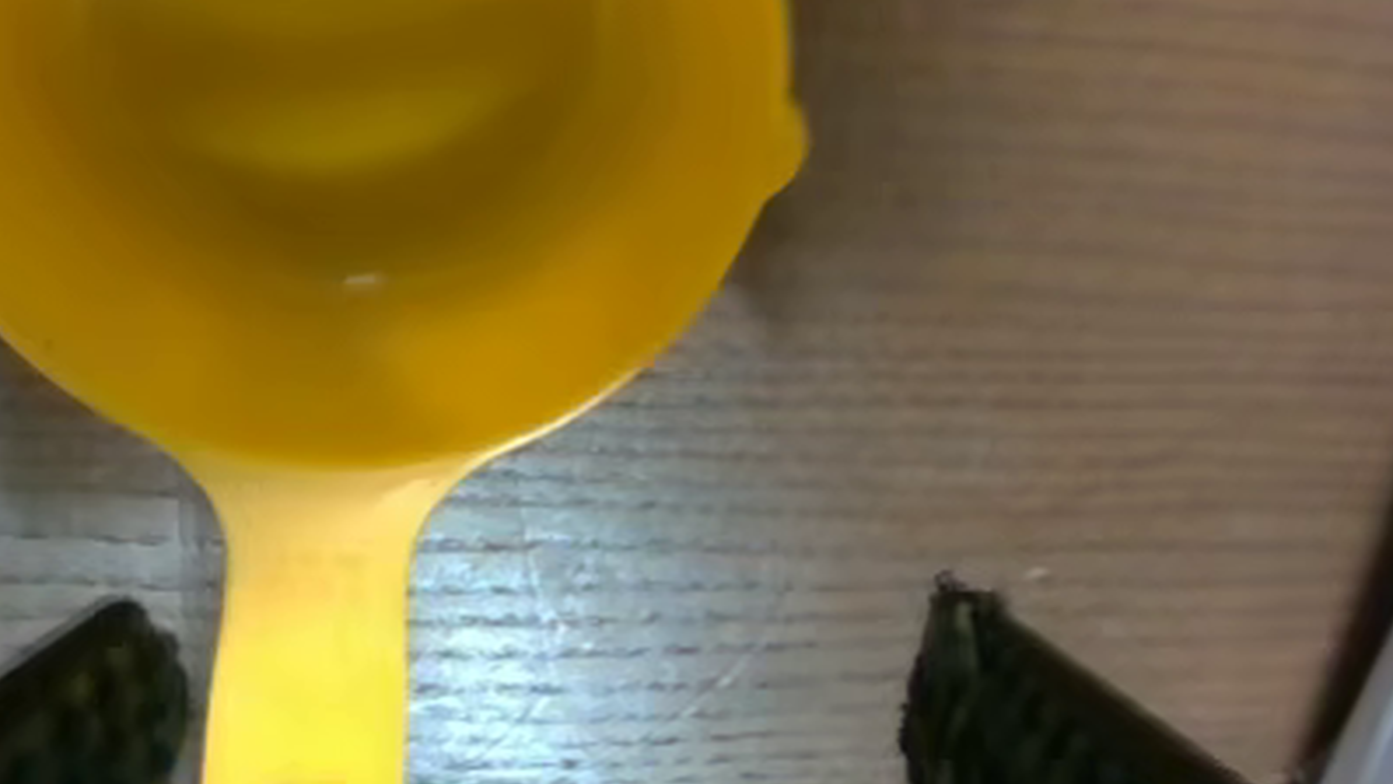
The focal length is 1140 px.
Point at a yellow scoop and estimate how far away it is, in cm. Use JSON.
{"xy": [313, 61], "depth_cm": 10.4}
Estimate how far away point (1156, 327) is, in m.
0.14
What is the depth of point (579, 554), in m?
0.13
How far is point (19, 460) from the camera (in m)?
0.12
